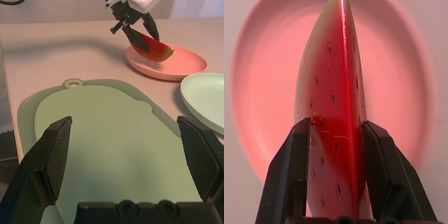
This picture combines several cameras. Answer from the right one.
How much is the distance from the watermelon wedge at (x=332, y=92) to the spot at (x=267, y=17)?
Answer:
A straight line from the watermelon wedge at (x=332, y=92) to the spot at (x=267, y=17) would be 13.4 centimeters long.
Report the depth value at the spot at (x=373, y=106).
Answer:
The z-distance from the camera to the spot at (x=373, y=106) is 16.7 centimeters.
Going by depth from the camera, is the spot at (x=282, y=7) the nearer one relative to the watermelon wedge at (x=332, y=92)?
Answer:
No
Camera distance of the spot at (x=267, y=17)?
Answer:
Looking through the camera, the spot at (x=267, y=17) is about 19.3 centimeters away.
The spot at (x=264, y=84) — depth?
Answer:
The depth at the spot at (x=264, y=84) is 21.5 centimeters.
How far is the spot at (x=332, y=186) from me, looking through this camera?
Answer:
The depth at the spot at (x=332, y=186) is 10.5 centimeters.
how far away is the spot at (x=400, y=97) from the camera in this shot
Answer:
Along the camera's viewing axis, the spot at (x=400, y=97) is 15.4 centimeters out.
